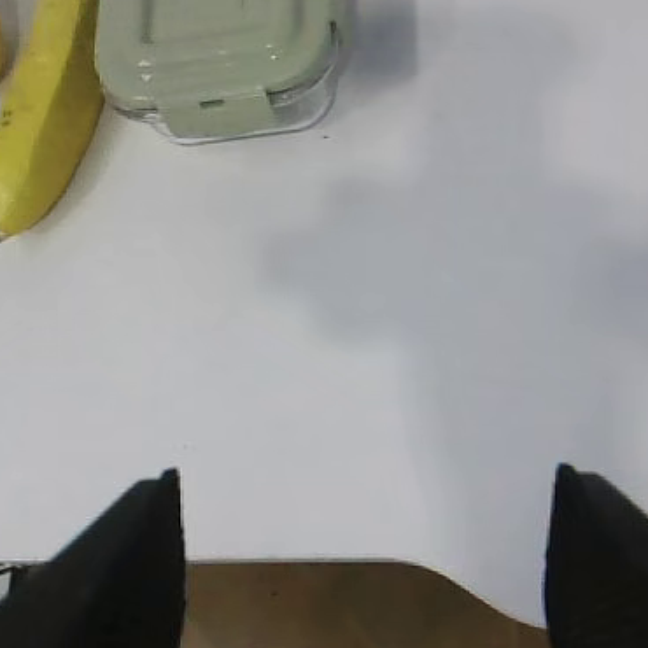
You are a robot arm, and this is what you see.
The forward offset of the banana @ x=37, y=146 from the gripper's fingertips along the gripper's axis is 11.6 in.
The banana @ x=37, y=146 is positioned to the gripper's left.
